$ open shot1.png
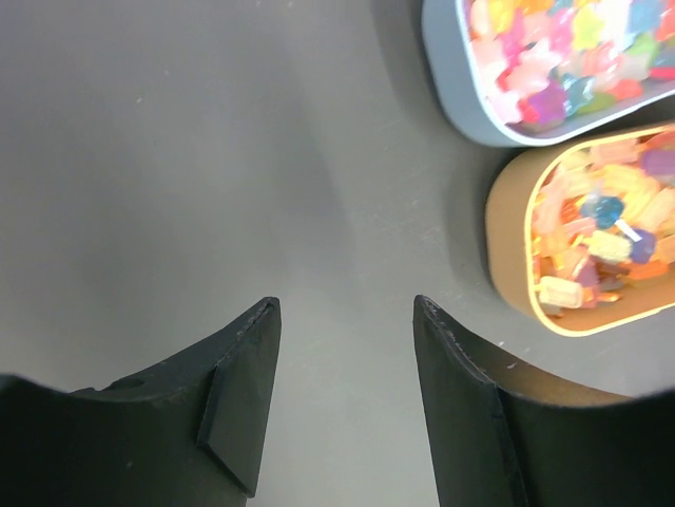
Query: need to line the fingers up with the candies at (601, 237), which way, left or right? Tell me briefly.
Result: Hmm, right.
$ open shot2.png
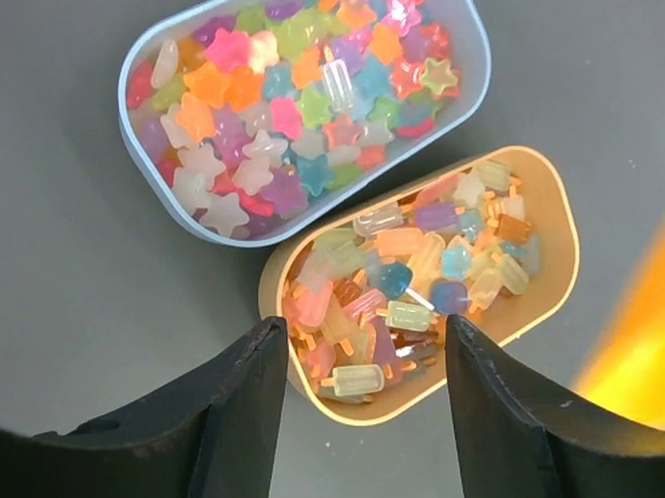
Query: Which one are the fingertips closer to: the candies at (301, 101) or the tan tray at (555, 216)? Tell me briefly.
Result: My pick is the candies.
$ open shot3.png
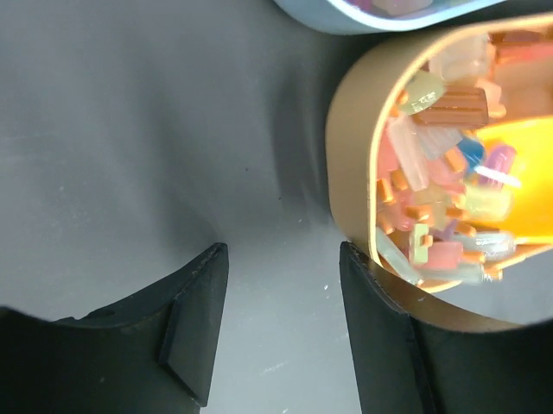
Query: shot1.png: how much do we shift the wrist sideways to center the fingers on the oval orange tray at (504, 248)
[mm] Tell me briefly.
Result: Probably 84 millimeters right.
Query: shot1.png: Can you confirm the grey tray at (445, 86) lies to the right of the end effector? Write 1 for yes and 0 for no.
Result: 1
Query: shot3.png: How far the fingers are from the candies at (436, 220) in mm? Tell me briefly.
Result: That's about 68 millimeters.
